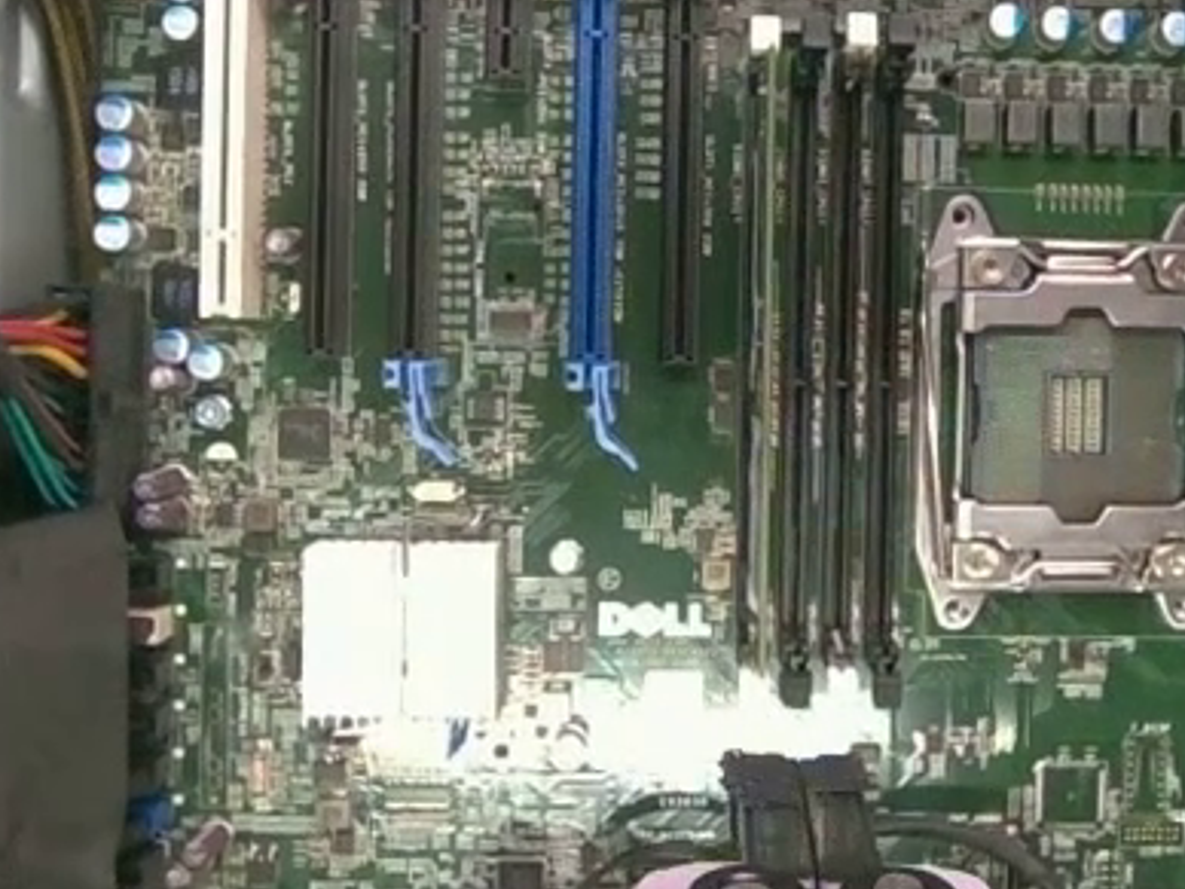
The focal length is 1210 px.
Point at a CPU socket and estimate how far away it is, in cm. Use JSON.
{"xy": [1079, 456], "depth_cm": 28.9}
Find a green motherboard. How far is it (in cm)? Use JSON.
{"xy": [493, 545], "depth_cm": 28.1}
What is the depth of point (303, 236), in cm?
28.0
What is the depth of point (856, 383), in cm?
28.7
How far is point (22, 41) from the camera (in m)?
0.261
